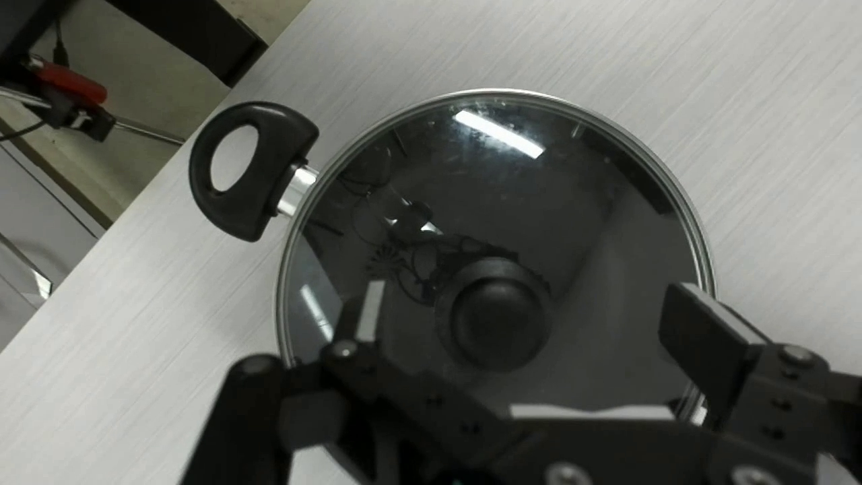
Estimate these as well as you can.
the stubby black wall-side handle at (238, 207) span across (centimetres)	5.6
